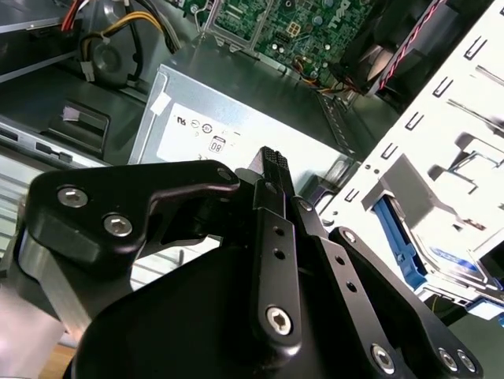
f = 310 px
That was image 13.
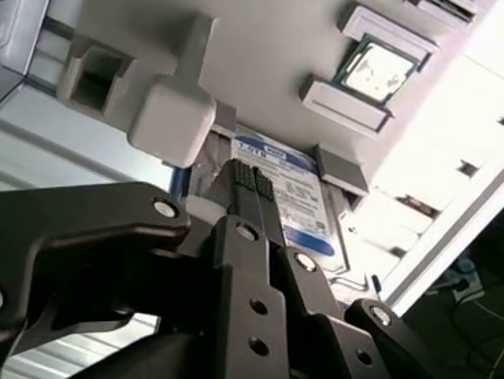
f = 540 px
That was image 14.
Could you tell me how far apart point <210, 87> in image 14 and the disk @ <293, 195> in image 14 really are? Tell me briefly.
Looks like 9.5 centimetres.
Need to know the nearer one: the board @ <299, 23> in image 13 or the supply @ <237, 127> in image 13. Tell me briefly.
That's the supply.
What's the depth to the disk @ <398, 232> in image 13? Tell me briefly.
Roughly 32.0 centimetres.
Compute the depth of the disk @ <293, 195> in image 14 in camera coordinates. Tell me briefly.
Its depth is about 30.8 centimetres.
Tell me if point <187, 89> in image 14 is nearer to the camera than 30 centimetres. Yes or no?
yes
